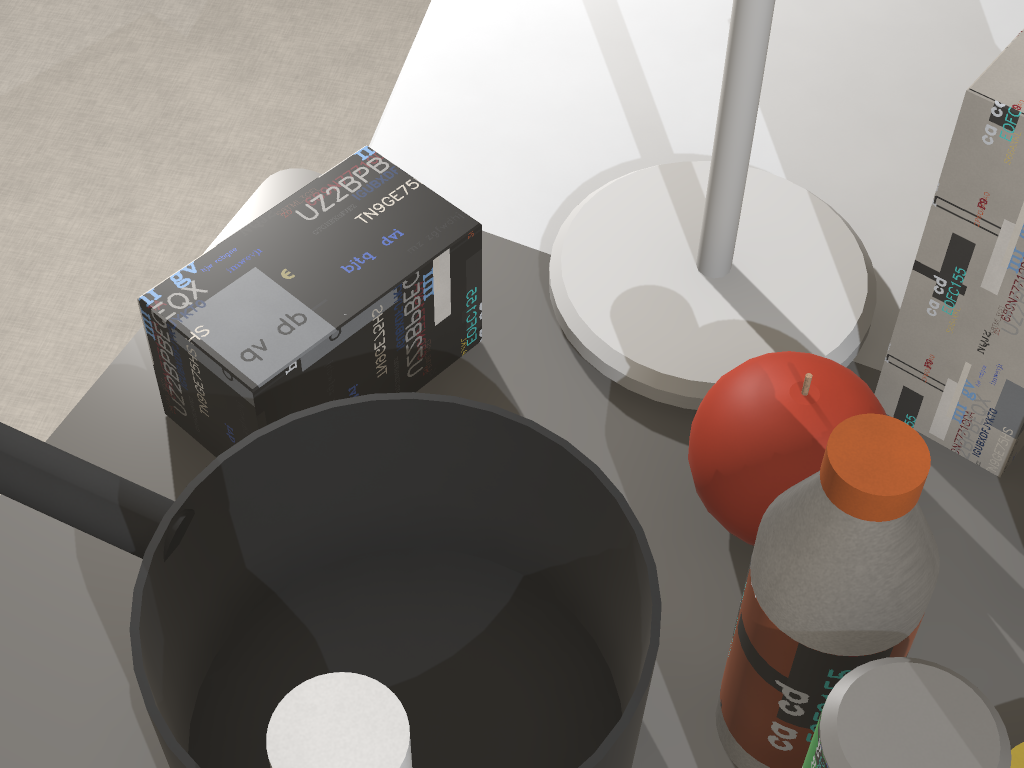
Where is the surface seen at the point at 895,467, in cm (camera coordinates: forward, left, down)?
(46.4, -11.1, 2.4)

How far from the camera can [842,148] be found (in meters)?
0.796

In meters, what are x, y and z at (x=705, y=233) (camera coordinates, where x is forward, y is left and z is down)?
(0.697, -0.084, -0.065)

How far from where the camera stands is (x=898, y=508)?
46.3 centimetres

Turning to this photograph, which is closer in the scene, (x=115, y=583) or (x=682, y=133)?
(x=115, y=583)

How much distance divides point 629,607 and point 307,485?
0.417 feet

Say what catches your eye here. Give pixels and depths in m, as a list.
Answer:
- box (317, 303): 0.624 m

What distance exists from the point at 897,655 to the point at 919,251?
0.176 meters

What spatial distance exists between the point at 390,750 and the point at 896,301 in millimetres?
459

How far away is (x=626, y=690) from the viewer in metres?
0.578

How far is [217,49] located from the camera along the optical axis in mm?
1932

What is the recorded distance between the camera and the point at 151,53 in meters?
1.925

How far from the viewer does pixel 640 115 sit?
2.654ft

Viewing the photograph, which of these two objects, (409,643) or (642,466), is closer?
(409,643)

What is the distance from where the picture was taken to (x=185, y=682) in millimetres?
575

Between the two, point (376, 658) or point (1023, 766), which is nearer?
point (1023, 766)

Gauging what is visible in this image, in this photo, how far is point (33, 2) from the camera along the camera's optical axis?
1984 mm

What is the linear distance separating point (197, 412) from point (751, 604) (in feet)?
0.825
